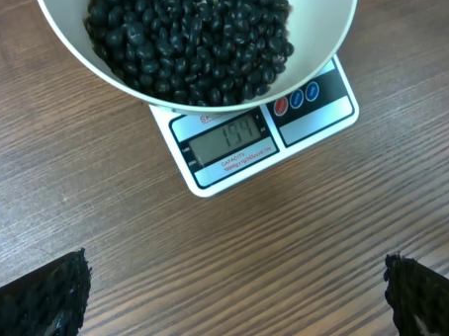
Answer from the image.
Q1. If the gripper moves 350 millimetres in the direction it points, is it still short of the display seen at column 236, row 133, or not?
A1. No.

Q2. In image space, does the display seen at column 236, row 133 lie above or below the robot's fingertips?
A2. Above.

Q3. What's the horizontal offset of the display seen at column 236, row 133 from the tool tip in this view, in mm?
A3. Left 6 millimetres.

